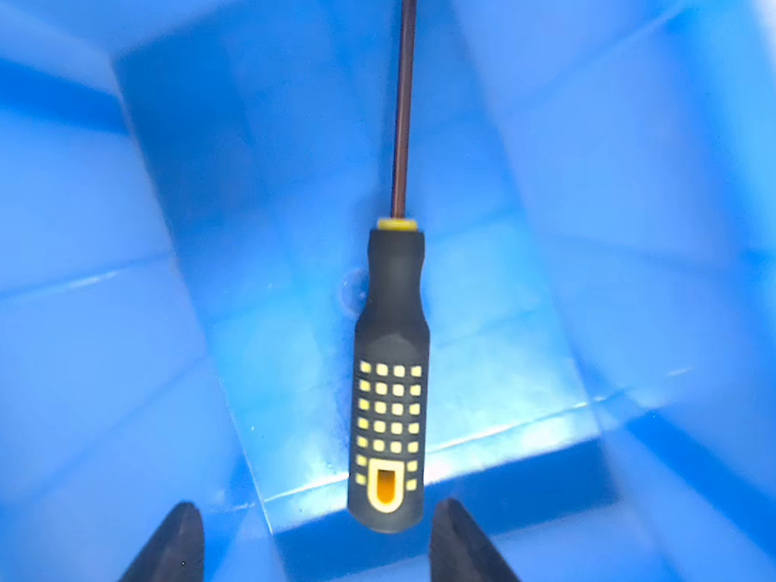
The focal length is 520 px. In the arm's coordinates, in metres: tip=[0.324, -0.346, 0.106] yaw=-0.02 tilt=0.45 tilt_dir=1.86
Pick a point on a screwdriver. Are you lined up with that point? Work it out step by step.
Screwdriver: at (389, 380)
Where the gripper would land: (353, 375)
Error right in the image ≈ 0.012 m
Error up in the image ≈ 0.000 m
Image right, in the arm's axes = (cos(yaw), sin(yaw)) = (cos(-0.02), sin(-0.02)) = (1.000, -0.020)
Image up, in the arm's axes = (-sin(yaw), cos(yaw)) = (0.020, 1.000)
Move = error right × image right + error up × image up = 0.012 × (1.000, -0.020) + 0.000 × (0.020, 1.000) = (0.012, 0.000) m
Target = tip + move = (0.324, -0.346) + (0.012, 0.000) = (0.336, -0.346) m
Distance to move = √(0.012² + 0.000²) = 0.012 m
Lined up (within 0.02 m)? 0.012 < 0.02, so yes
